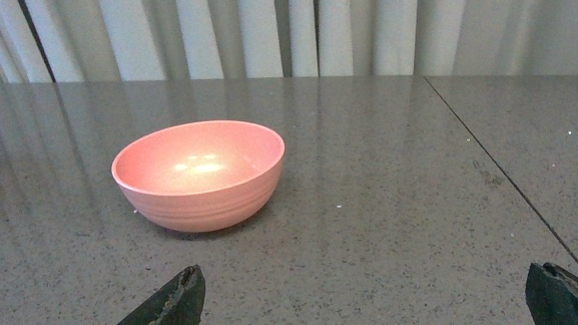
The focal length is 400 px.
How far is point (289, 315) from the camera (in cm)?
24.5
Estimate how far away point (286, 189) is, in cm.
38.2
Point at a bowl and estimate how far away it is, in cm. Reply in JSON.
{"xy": [198, 175], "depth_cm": 38.8}
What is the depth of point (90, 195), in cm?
37.6
